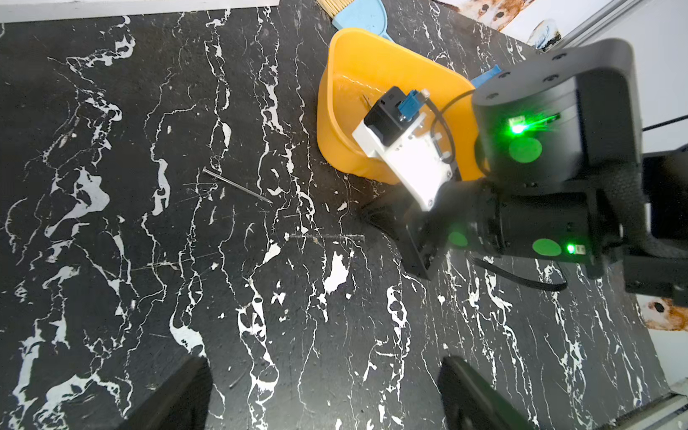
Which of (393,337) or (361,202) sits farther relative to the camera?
(361,202)

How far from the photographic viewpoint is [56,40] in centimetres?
24.0

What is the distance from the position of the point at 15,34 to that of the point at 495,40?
772 millimetres

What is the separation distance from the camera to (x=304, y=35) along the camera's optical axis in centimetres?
37.9

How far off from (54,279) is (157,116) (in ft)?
0.508

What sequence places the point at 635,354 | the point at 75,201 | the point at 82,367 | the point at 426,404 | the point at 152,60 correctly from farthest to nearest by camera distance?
the point at 635,354 → the point at 426,404 → the point at 152,60 → the point at 75,201 → the point at 82,367

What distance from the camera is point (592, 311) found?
1.653ft

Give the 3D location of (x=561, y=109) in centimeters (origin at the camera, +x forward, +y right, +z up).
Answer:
(16.4, 12.1, 5.5)

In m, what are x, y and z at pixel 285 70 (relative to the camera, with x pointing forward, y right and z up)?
(0.349, -0.075, 0.170)

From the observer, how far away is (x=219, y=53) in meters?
0.313

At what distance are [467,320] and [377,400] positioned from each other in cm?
15.8

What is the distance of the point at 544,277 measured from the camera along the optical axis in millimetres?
469

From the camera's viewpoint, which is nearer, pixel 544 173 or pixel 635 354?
pixel 544 173

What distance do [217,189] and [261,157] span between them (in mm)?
59

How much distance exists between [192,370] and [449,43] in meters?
0.625

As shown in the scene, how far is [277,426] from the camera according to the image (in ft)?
0.791

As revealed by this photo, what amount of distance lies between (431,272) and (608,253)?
121 millimetres

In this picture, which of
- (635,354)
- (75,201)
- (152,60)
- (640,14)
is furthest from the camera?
(640,14)

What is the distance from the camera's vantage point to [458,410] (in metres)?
0.086

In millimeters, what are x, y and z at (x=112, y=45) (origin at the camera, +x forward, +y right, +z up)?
(262, -229, 158)

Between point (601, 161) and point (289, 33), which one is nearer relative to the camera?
point (601, 161)

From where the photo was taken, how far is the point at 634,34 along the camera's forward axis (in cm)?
69.5

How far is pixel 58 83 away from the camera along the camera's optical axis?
0.232m
